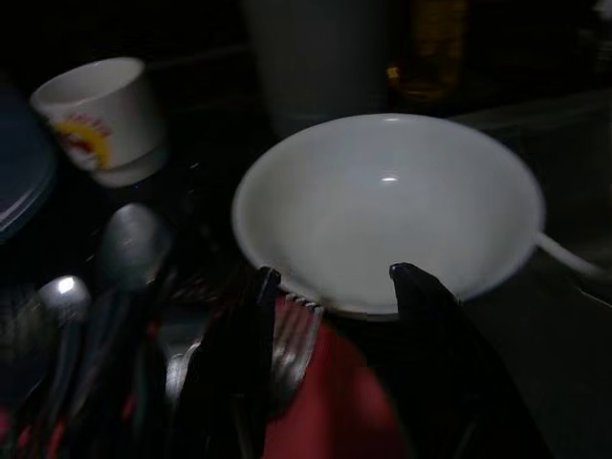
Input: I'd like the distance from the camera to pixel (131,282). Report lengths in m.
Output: approx. 0.21 meters
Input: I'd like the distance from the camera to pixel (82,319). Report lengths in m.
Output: approx. 0.20 meters
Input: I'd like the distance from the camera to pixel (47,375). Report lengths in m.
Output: approx. 0.18 meters
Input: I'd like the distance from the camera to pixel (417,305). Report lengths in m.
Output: approx. 0.09 meters
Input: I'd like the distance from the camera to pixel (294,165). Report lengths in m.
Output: approx. 0.26 meters
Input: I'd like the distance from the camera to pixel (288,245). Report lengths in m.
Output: approx. 0.23 meters
